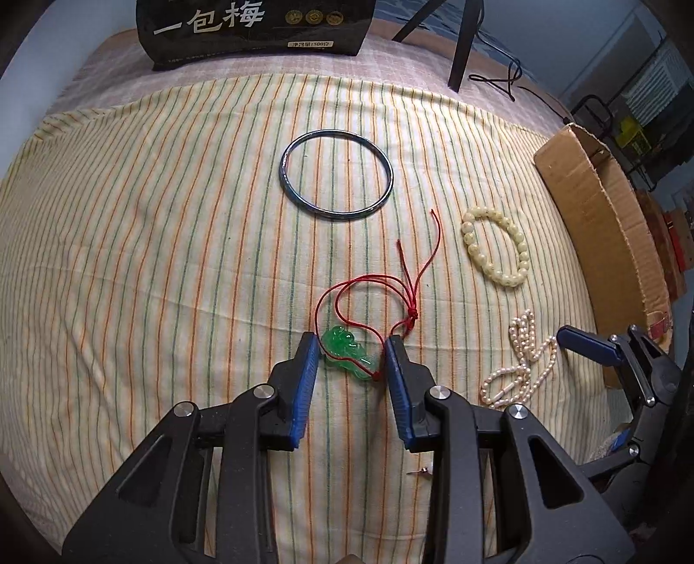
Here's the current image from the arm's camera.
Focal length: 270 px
Tell me the distance from the viewpoint to the spot at column 438, row 117. Give it in cm.
Answer:
19.3
Range to the spot at column 515, row 181 in cm?
Answer:
19.1
Between the spot at column 438, row 117 and the spot at column 515, row 181, what's the distance in cm?
Answer:
8.7
What's the straight distance from the spot at column 393, row 119 over to the spot at column 323, row 256 in cm?
Answer:
12.7
Estimate how far from the lens the spot at column 323, row 256 is. Give it in cm.
Answer:
13.3
Would you say the spot at column 428, row 201 is behind the spot at column 467, row 366, depth-wise, from the camera's view?
Answer:
Yes
